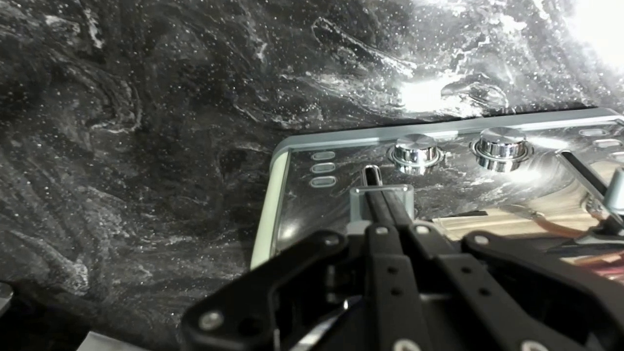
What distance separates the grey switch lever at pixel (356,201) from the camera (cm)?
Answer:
17.0
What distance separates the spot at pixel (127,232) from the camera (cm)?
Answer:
35.6
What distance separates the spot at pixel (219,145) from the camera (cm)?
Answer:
30.4
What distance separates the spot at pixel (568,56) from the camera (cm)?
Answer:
26.4
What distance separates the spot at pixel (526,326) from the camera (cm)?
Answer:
7.4
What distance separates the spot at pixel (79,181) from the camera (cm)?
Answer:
32.8
